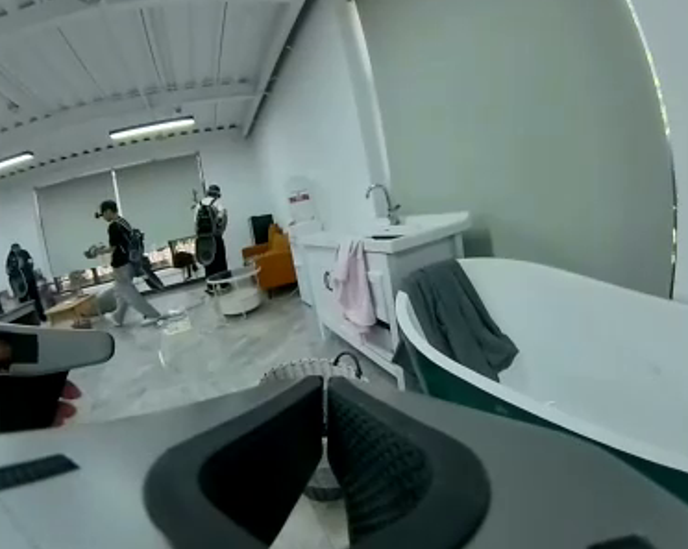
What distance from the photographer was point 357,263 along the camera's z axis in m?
1.229

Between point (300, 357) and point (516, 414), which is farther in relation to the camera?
point (300, 357)

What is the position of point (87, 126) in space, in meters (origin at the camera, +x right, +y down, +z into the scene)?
(-3.765, -2.099, 2.807)

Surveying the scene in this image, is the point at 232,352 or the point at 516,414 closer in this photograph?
the point at 516,414

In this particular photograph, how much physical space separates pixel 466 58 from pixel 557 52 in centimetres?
45.8

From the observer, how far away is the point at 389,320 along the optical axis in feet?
3.868

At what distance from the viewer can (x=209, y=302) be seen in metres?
3.667

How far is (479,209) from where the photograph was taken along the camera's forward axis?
4.353 feet

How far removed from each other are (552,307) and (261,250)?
4.348m

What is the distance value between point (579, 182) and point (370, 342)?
46.59 inches

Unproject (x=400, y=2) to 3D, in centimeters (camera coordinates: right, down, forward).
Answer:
(37.3, -162.6, 122.7)

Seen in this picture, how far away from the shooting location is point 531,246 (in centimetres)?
113.2

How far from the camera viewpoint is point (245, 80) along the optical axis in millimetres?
3160

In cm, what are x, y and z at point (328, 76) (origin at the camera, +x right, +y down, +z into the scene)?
(-10.9, -157.5, 190.4)

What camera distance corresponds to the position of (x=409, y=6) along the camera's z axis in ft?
3.899

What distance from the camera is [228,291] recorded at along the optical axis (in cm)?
298.8

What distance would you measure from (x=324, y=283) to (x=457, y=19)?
1659 millimetres

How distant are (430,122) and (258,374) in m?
1.874

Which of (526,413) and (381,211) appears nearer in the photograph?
(526,413)

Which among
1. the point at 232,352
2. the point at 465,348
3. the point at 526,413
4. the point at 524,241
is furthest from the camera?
the point at 232,352

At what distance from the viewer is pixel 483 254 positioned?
1.387m

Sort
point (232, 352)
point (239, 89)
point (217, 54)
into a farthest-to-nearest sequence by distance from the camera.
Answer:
point (239, 89) > point (217, 54) > point (232, 352)

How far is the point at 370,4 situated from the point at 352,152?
1.095 meters
